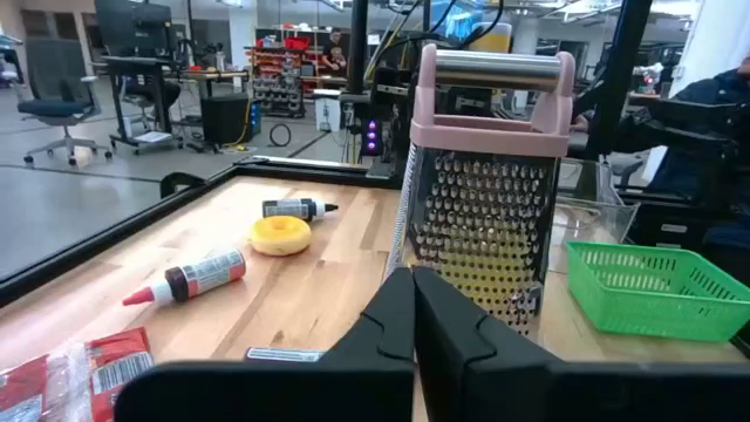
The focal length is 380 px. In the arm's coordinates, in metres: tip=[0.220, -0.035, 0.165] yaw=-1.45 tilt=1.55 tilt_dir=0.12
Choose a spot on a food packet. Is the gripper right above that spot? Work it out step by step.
Food packet: at (61, 388)
Spot straight below the gripper: below the picture
Gap right in the picture ~ -0.227 m
Gap up in the picture ~ 0.109 m
Picture right, in the arm's axes = (cos(yaw), sin(yaw)) = (cos(-1.45), sin(-1.45)) = (0.121, -0.993)
Picture up, in the arm's axes = (-sin(yaw), cos(yaw)) = (0.993, 0.121)
Move = gap right * picture right + gap up * picture up = -0.227 * (0.121, -0.993) + 0.109 * (0.993, 0.121) = (0.081, 0.239) m
Goal = tip + move = (0.220, -0.035) + (0.081, 0.239) = (0.301, 0.204) m
Length of the move = sqrt(0.081**2 + 0.239**2) = 0.252 m
Lined up (within 0.02 m)? 0.252 >= 0.02, so no
